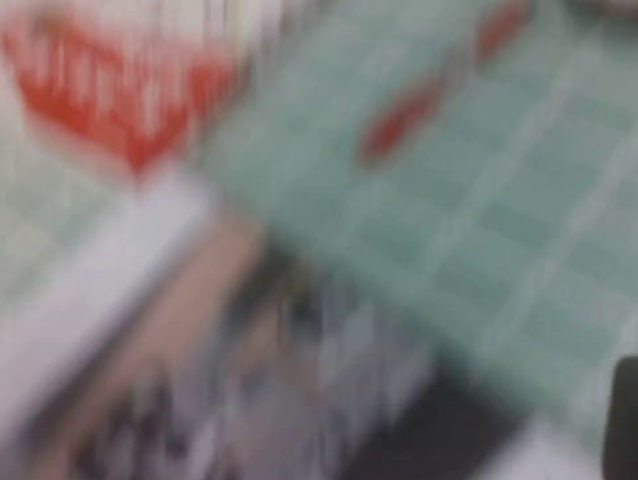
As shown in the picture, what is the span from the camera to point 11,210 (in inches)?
17.50

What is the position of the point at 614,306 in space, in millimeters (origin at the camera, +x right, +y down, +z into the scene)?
(130, 29, 350)

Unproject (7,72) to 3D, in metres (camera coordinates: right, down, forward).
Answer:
(-0.186, -0.099, 0.496)

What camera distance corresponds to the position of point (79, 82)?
47.9 cm

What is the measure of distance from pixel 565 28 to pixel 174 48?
21.9cm

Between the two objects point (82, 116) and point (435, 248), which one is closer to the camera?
point (435, 248)

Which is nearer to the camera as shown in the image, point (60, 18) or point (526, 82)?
point (526, 82)

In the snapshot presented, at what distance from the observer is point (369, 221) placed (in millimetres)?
400

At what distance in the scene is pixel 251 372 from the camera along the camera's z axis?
0.36 meters

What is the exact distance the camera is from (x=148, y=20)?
0.49 metres

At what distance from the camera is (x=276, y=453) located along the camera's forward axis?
335 mm

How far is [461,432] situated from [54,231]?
9.37 inches

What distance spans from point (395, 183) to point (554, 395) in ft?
0.43

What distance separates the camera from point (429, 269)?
0.38 metres

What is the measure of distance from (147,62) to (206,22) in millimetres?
42

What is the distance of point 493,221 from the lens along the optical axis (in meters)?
0.38

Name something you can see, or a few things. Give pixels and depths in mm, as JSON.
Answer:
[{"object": "blurred pen", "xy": [401, 123], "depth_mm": 421}]

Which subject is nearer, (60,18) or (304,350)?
(304,350)
